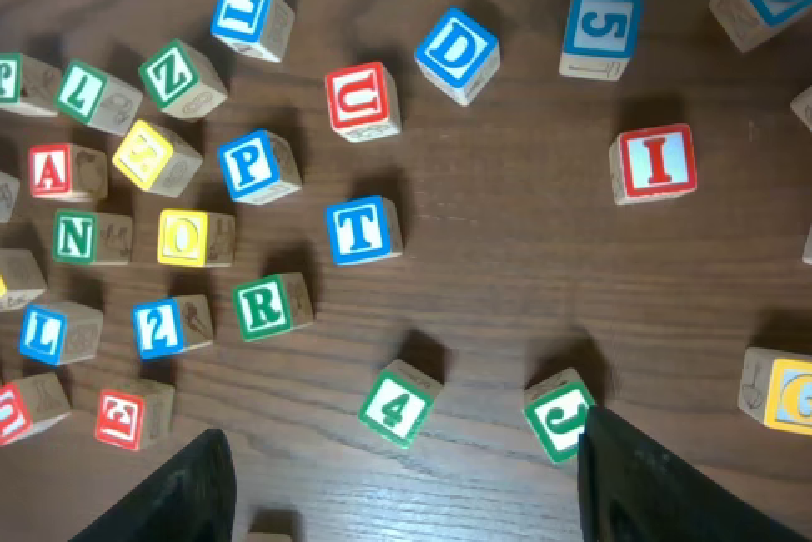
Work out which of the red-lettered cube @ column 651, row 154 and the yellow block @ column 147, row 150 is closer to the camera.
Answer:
red-lettered cube
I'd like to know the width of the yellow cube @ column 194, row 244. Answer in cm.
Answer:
4.0
